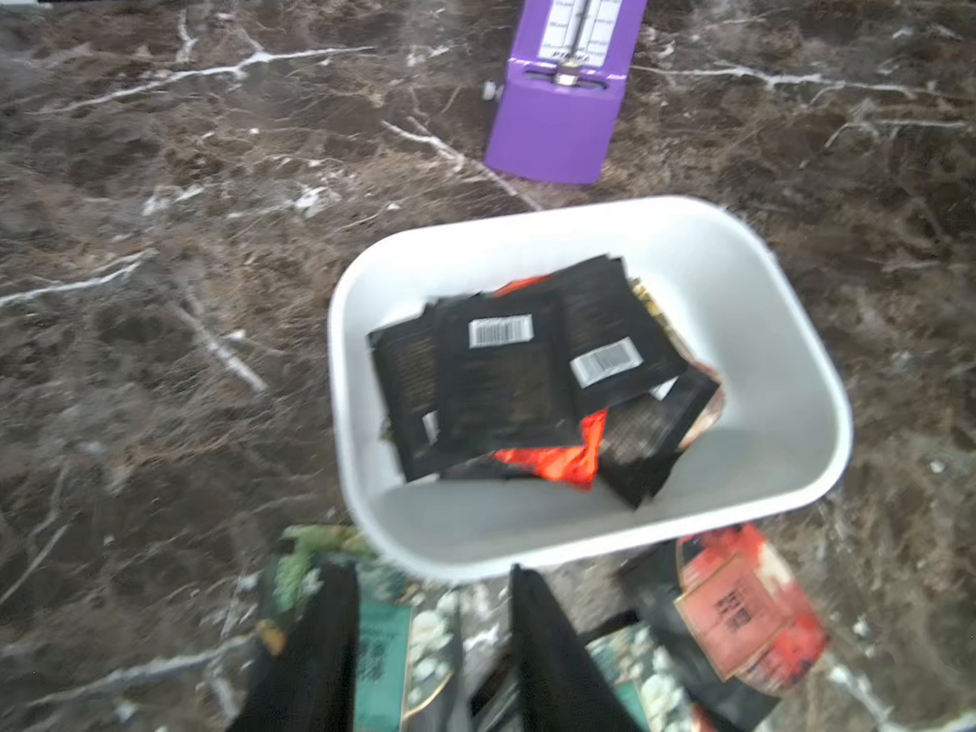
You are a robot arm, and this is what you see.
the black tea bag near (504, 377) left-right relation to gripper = right
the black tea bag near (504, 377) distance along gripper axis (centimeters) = 14
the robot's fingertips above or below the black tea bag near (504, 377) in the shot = below
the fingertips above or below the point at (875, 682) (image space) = above
